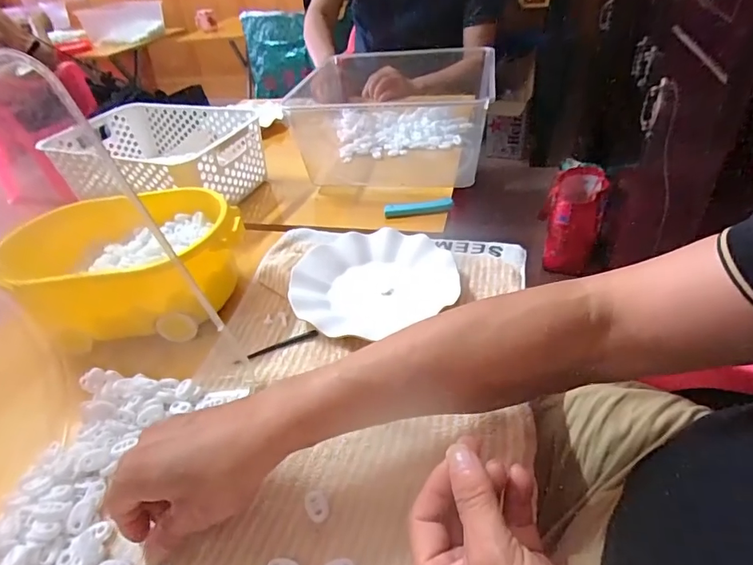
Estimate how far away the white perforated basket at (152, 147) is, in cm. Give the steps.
Edges: (36, 147), (263, 153)
Physical size ≈ 37.1 cm
Size in pixels = √((263 - 36)² + (153 - 147)²) = 227 px
Focal length ≈ 450 px
Depth = focal length × physical size / size in pixels = 450 × 37.1 / 227 = 73.5 cm
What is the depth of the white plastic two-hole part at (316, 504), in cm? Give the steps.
Edges: (317, 489), (317, 523)
Physical size ≈ 2.5 cm
Size in pixels = 523 - 489 = 34 px
Depth = focal length × physical size / size in pixels = 450 × 2.5 / 34 = 33.1 cm
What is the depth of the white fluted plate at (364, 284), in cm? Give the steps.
Edges: (298, 317), (451, 252)
Physical size ≈ 19.0 cm
Size in pixels = √((451 - 298)² + (317 - 252)²) = 166 px
Depth = focal length × physical size / size in pixels = 450 × 19.0 / 166 = 51.5 cm
